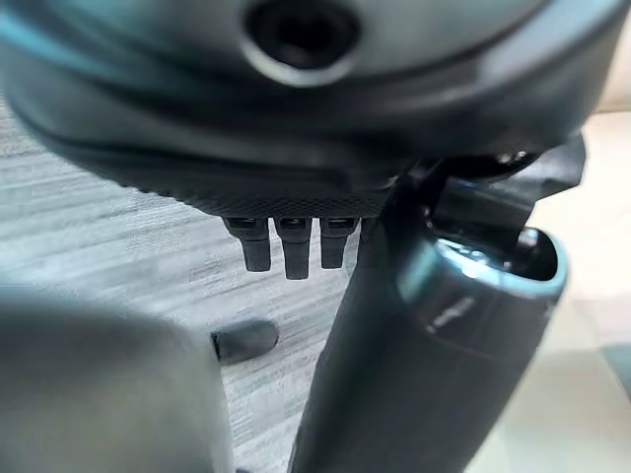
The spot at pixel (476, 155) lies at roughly 0.061 meters from the camera.
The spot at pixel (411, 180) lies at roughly 0.071 meters from the camera.
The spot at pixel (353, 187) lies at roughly 0.067 meters from the camera.
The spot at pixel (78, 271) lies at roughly 0.506 meters from the camera.
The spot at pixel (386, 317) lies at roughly 0.073 meters from the camera.
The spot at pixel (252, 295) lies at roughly 0.578 meters from the camera.
